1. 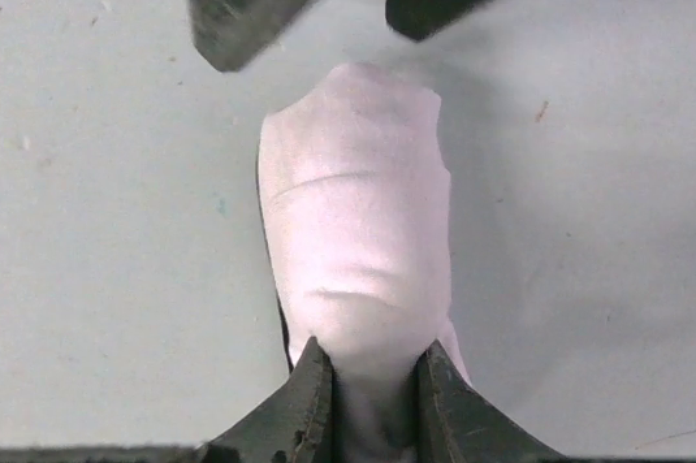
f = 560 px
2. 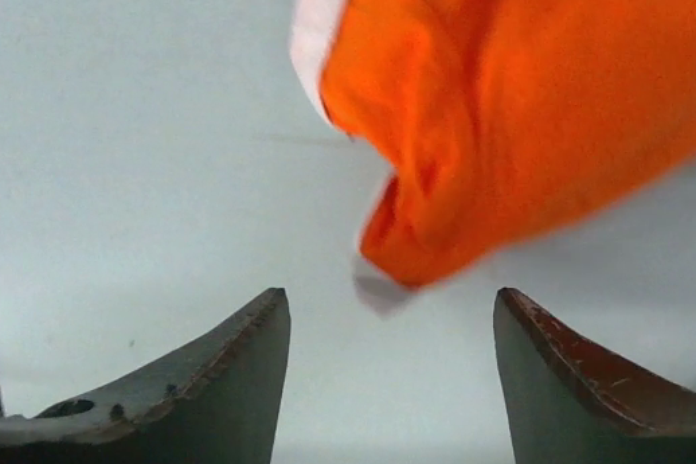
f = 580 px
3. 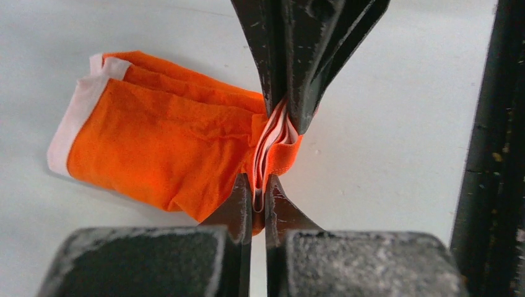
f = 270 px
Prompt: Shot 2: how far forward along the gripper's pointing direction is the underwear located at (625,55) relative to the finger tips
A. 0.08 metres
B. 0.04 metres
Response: B

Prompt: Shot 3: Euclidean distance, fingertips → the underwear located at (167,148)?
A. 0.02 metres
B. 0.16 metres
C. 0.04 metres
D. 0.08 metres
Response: D

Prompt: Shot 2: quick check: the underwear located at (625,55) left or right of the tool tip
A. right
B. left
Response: A

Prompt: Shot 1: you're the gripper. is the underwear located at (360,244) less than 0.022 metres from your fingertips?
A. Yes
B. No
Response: B

